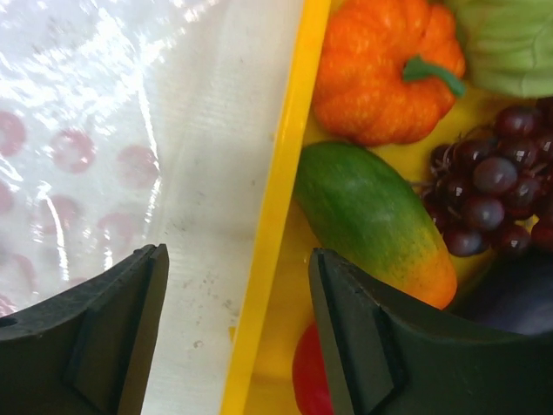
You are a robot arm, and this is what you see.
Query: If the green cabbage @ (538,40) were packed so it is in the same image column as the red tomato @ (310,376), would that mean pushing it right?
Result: no
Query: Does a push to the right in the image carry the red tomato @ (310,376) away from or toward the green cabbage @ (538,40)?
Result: toward
